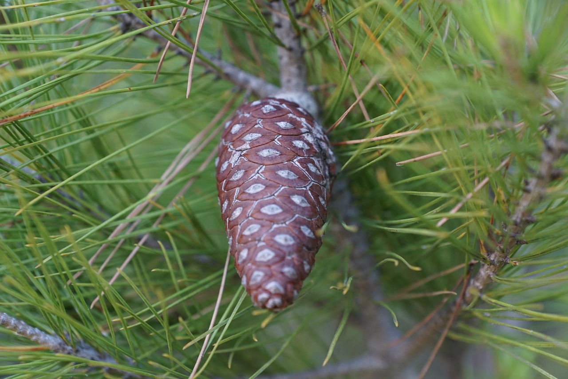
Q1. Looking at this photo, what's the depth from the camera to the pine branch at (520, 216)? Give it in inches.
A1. 8.2

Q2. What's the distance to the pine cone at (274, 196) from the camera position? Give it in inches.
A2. 8.8

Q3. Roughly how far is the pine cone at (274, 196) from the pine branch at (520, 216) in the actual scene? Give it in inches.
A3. 3.6

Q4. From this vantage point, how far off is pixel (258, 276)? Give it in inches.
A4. 8.3

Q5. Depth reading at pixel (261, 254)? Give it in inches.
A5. 8.4

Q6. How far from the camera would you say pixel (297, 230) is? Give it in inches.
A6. 8.6

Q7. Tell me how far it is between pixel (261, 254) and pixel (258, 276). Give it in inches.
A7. 0.3

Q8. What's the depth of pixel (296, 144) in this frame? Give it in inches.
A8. 9.5

